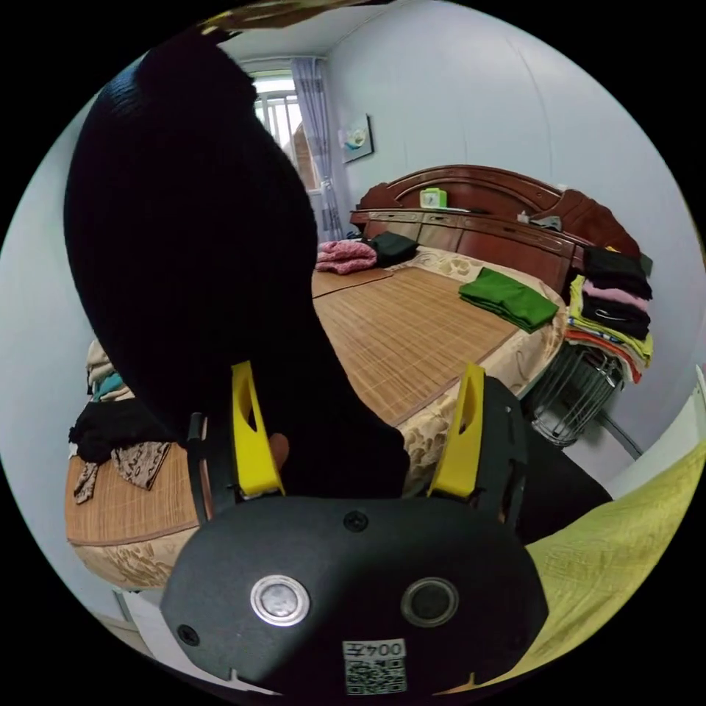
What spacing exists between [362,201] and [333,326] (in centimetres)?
240.6

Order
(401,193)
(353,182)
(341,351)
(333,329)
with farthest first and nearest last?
(353,182)
(401,193)
(333,329)
(341,351)

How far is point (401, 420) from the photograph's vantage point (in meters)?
0.485

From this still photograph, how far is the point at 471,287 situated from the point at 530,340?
439 mm

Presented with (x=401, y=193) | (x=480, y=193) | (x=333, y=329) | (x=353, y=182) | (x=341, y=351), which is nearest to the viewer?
(x=341, y=351)

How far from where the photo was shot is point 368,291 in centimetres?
114.4

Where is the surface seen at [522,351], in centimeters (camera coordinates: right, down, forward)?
(64.2, -3.3, 64.0)

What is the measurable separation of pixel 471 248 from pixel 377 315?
974 mm

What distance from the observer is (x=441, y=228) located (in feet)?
4.492

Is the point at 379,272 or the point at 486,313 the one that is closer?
the point at 486,313

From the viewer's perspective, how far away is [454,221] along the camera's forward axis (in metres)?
1.265

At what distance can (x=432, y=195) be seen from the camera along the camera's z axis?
1.390 m

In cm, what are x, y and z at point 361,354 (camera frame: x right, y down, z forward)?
(2.2, -1.7, 70.2)

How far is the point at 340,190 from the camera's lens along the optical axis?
2464 millimetres

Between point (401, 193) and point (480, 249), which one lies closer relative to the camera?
point (480, 249)

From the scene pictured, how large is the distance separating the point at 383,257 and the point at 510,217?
99.9cm

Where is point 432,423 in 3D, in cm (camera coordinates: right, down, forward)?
(19.2, 15.8, 47.6)

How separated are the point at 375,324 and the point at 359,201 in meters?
2.619

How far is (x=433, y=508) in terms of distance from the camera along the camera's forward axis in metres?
0.048

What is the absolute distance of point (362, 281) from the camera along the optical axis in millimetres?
1274

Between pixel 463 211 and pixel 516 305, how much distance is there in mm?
958

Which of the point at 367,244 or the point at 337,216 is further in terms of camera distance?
the point at 337,216

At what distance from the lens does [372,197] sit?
6.876ft
